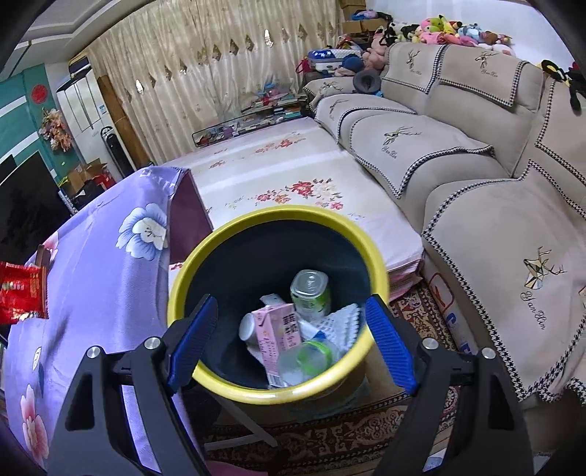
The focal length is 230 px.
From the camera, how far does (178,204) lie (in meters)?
0.479

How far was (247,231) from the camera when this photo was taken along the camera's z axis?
29.8 centimetres

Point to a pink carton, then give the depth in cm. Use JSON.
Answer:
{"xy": [277, 330], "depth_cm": 27.9}

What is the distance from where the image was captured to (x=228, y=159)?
5.553 feet

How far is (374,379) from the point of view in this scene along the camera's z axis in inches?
25.12

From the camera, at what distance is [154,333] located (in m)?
0.177

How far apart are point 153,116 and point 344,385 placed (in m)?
3.033

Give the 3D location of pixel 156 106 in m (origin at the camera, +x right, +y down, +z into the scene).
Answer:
(-1.605, -1.595, 1.992)

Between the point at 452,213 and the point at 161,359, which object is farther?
the point at 452,213

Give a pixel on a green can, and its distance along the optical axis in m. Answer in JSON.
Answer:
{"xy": [311, 293], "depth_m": 0.306}

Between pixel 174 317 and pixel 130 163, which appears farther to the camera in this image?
pixel 130 163

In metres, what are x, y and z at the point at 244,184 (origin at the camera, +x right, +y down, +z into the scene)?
(-0.290, -0.344, 1.345)

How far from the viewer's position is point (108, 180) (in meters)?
1.785

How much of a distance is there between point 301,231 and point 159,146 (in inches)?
113.75

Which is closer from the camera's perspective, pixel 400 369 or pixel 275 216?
pixel 400 369

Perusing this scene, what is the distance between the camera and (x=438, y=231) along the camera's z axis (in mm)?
568

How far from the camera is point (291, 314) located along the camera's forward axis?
0.303 metres

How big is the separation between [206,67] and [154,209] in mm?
2597

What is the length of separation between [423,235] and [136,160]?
288.6 cm
